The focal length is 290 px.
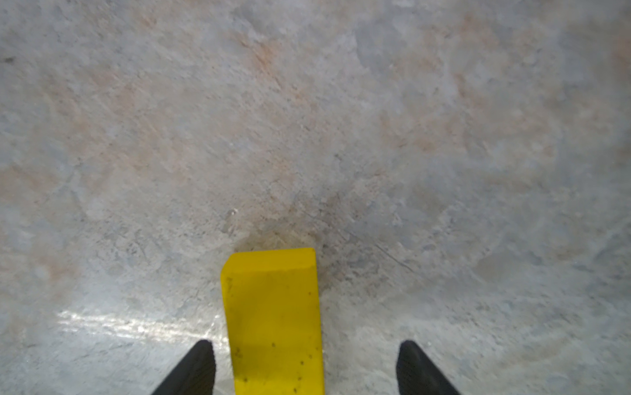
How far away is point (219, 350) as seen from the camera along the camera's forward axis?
11.6 cm

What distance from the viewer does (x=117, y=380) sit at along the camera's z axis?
0.387 ft

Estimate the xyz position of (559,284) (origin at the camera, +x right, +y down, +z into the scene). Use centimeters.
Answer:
(9.2, 3.0, 11.3)

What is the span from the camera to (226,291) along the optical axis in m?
0.09

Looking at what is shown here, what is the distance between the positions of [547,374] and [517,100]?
102 mm

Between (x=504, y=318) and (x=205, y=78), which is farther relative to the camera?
(x=504, y=318)

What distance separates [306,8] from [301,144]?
40 mm

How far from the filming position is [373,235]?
0.355 ft

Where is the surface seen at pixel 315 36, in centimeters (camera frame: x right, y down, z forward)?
(0.0, -4.8, 9.4)

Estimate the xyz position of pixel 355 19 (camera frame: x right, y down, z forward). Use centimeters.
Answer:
(1.3, -5.3, 9.3)

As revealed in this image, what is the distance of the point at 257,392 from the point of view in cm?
10.2

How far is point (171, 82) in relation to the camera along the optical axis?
9.5 centimetres

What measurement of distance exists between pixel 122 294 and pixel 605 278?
0.595 ft

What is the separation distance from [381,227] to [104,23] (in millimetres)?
112

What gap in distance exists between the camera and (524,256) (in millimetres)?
111

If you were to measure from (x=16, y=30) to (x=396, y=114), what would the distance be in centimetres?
12.6

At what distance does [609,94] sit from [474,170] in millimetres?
49

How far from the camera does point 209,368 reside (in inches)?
3.67

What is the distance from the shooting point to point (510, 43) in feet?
0.31
